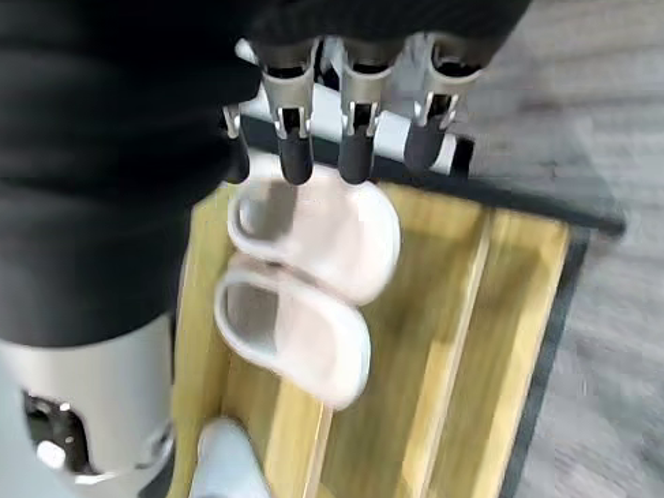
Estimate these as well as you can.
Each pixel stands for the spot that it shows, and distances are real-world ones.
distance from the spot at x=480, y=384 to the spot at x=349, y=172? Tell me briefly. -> That's roughly 610 mm.
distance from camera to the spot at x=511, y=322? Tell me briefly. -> The depth is 684 mm.
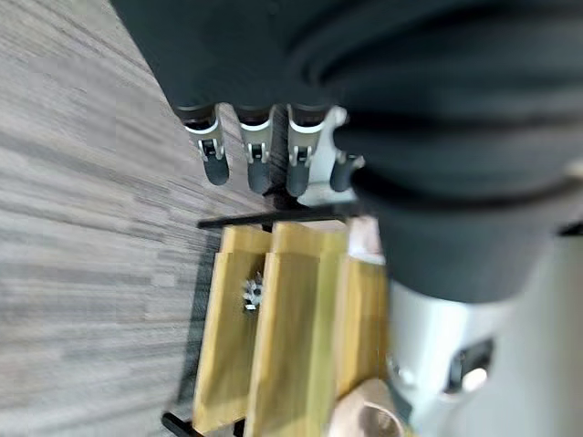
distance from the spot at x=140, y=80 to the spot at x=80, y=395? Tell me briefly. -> That's roughly 735 mm.
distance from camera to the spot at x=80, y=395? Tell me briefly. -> The depth is 581 mm.
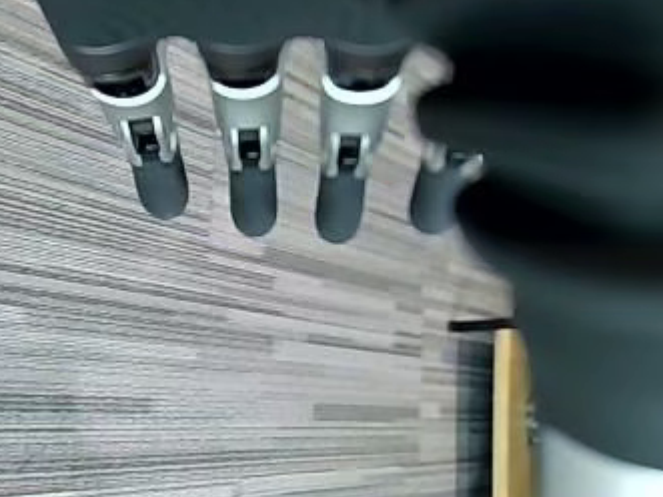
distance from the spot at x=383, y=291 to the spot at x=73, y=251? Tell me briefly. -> That's roughly 632 mm.
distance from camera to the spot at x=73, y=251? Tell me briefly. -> The depth is 744 mm.
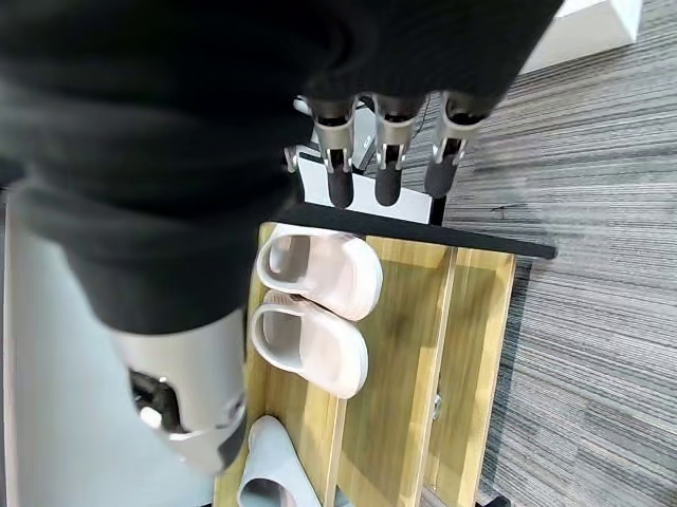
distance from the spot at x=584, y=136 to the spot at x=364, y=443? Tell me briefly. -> That's roughly 701 mm.
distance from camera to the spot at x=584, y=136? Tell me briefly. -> The depth is 629 mm.
